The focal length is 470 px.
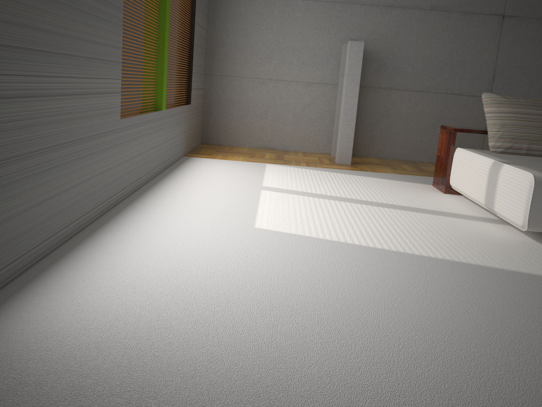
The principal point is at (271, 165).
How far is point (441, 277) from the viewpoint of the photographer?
8.86 ft

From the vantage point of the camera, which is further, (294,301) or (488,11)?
(488,11)

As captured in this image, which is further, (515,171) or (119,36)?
(515,171)

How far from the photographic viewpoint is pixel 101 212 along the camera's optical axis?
330 cm

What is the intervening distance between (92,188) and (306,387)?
6.81 ft

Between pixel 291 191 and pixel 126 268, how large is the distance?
7.76ft

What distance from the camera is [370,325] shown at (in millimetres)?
2075

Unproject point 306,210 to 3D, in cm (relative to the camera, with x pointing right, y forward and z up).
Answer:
(30, 392, -37)

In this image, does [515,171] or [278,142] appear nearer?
[515,171]

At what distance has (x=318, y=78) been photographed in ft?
23.8

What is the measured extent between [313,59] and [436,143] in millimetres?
2352

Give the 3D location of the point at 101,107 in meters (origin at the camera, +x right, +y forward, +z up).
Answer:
(-1.14, 3.14, 0.39)

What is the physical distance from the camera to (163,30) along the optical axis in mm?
4653

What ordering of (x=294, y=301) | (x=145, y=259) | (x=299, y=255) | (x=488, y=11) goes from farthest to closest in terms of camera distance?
(x=488, y=11)
(x=299, y=255)
(x=145, y=259)
(x=294, y=301)

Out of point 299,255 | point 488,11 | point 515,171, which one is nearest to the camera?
point 299,255

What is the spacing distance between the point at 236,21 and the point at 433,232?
15.8 feet

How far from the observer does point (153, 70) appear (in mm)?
4721

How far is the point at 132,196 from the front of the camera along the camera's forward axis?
3.91 metres

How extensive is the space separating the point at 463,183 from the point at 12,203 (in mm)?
3991

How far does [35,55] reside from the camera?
226 centimetres

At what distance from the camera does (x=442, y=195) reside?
4.99 meters

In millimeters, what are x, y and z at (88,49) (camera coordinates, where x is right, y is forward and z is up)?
(-1114, 2859, 711)

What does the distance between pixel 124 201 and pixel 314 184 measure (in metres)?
2.08
